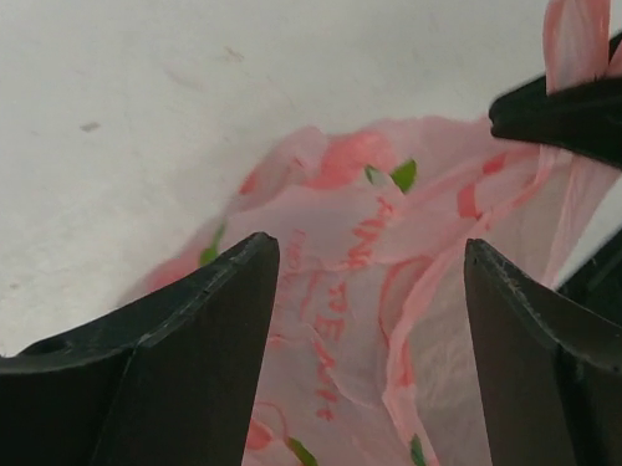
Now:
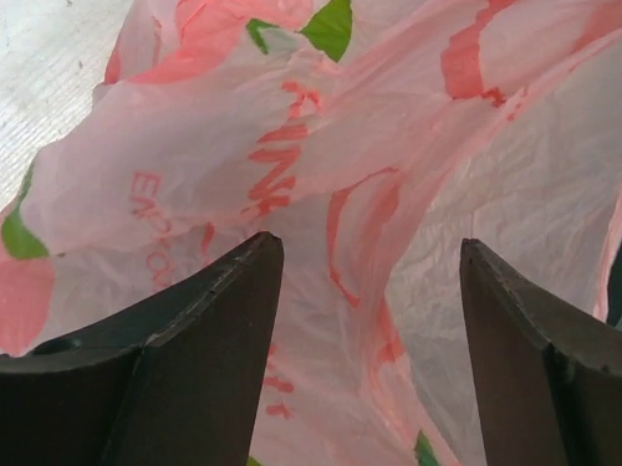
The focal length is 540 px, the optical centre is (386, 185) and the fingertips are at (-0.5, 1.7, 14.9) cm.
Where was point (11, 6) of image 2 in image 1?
[192, 136]
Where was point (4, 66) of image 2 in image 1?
[177, 172]
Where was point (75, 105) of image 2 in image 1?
[211, 205]
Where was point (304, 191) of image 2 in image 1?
[375, 260]
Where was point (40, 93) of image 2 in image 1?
[192, 193]
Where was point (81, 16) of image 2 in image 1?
[232, 150]
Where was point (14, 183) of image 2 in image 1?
[159, 248]
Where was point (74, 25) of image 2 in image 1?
[226, 154]
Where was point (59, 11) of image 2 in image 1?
[219, 144]
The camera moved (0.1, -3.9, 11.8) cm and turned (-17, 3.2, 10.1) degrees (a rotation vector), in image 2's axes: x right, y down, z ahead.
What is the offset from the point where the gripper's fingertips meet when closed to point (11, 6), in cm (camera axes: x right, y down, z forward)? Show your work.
In image 1: (192, 136)
Lens distortion: small
Without the rotation = (192, 136) rotated by (17, -3.2, -10.1) degrees = (122, 5)
Parallax in x = 122 - 11 = 111 px
Pixels from centre = 122 - 386 = -264 px
Depth = (focal length × move right - pixels from centre × move ahead) / parallax = (540 × 0.1 - (-264) × 11.8) / 111 = (54 - (-3115.2)) / 111 = 3169.2 / 111 = 28.6 cm
Right of the camera ≈ -20.1 cm
Down from the camera ≈ -9.6 cm
From the fingertips = (right, down, depth) - fingertips = (-20.1, -9.6, 28.6) - (-0.5, 1.7, 14.9) = (-19.6, -11.3, 13.7) cm
Between the fingers? no
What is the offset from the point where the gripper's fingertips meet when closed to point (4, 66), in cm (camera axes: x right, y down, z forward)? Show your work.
In image 1: (177, 172)
Lens distortion: small
Without the rotation = (177, 172) rotated by (17, -3.2, -10.1) degrees = (118, 48)
Parallax in x = 118 - 4 = 114 px
Pixels from centre = 118 - 386 = -268 px
Depth = (focal length × move right - pixels from centre × move ahead) / parallax = (540 × 0.1 - (-268) × 11.8) / 114 = (54 - (-3162.4)) / 114 = 3216.4 / 114 = 28.2 cm
Right of the camera ≈ -20.2 cm
Down from the camera ≈ -6.3 cm
From the fingertips = (right, down, depth) - fingertips = (-20.2, -6.3, 28.2) - (-0.5, 1.7, 14.9) = (-19.7, -8.0, 13.3) cm
Between the fingers? no
